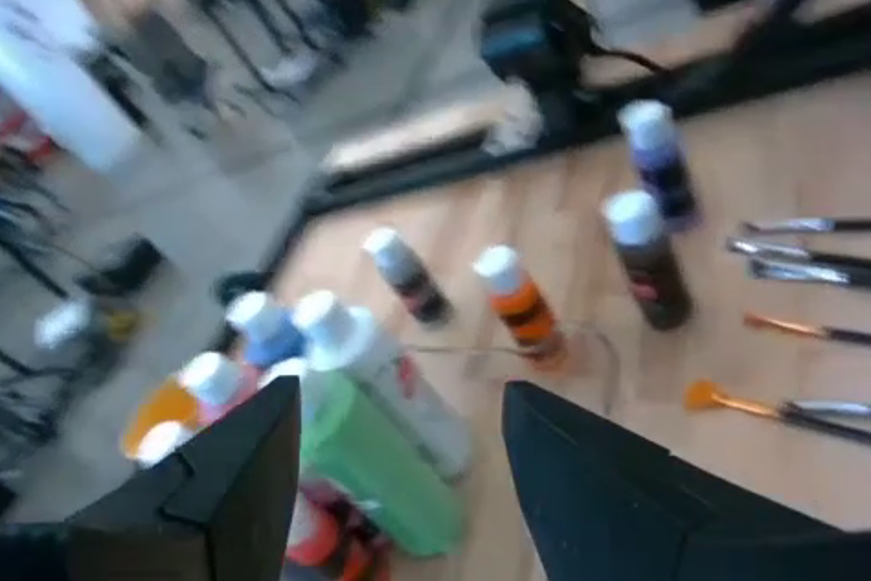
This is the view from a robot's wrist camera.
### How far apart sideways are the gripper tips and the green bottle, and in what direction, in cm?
0.8 centimetres to the left

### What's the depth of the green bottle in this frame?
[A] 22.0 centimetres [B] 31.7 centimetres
[B]

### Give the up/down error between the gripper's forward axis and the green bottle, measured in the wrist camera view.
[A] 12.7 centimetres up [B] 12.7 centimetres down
[B]

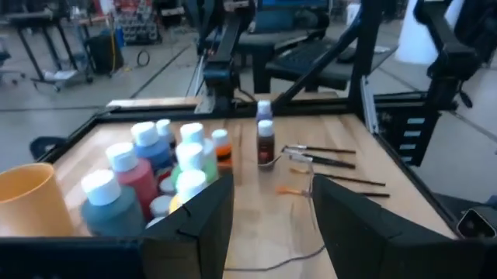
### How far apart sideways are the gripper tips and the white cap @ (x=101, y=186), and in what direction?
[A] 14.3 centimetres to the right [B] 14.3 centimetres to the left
[B]

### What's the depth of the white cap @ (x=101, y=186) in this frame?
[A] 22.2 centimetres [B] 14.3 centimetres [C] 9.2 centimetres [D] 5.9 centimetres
[A]

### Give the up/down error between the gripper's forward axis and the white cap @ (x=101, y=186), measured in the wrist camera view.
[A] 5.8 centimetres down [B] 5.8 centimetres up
[A]

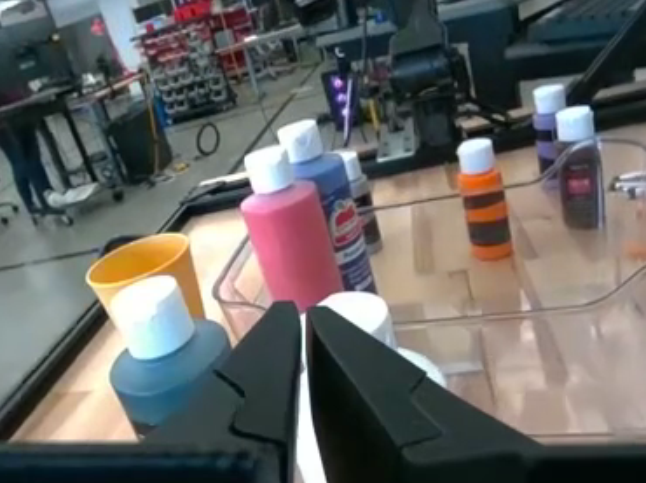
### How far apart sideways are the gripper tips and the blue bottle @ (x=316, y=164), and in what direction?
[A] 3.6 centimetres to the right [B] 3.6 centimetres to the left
[A]

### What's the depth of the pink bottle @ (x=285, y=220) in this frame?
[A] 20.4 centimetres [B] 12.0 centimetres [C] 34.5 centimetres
[C]

